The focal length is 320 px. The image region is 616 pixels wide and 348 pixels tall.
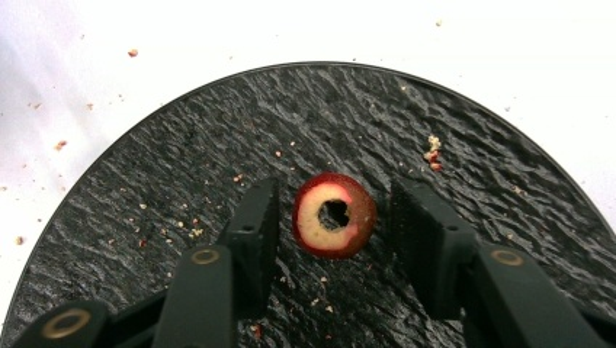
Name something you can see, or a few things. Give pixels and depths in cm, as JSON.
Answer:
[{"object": "black textured plate", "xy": [472, 123], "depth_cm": 11.3}]

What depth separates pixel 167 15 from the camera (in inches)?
6.07

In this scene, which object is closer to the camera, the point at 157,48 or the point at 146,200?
the point at 146,200

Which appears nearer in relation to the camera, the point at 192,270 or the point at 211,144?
the point at 192,270

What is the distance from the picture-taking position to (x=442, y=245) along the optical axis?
6.8 cm

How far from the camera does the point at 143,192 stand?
119mm

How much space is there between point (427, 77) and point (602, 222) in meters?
0.082

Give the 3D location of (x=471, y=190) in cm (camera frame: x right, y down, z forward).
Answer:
(5.9, 0.6, 11.4)

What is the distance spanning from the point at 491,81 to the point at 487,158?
0.152 feet

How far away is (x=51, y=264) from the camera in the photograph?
4.38 inches

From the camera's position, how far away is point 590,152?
130 millimetres

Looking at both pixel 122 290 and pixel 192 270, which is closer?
pixel 192 270

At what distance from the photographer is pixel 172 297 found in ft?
0.174

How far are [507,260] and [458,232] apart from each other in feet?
0.033

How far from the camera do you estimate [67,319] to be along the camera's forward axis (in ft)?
0.167

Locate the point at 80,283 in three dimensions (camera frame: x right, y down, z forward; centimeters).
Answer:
(-8.2, 4.0, 11.3)

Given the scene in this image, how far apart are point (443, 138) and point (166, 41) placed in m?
0.133

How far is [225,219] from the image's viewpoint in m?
0.121
